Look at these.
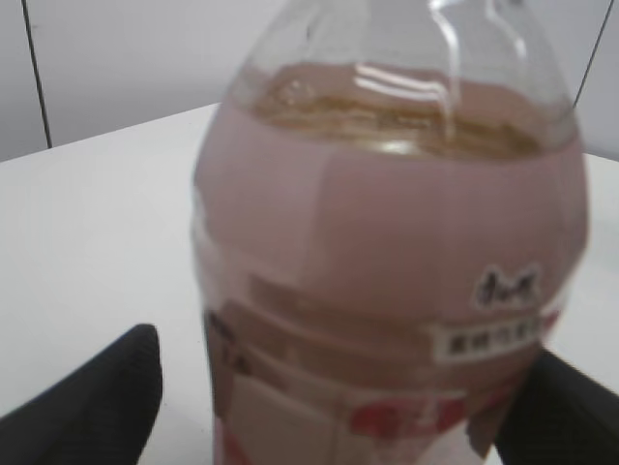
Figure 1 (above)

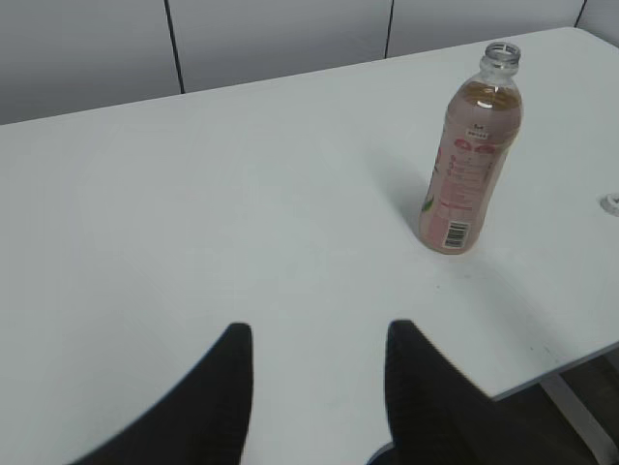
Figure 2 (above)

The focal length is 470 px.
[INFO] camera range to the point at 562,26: 94.7 cm
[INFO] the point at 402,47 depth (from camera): 88.6 cm
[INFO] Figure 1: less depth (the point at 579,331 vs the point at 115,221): the point at 579,331
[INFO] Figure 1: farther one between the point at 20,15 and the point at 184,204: the point at 20,15
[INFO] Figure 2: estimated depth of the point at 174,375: 37.7 cm
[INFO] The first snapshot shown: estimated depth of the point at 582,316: 27.5 cm
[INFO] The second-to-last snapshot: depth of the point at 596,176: 45.8 cm
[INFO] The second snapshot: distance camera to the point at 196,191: 53.9 cm
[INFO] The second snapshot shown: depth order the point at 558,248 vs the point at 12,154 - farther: the point at 12,154
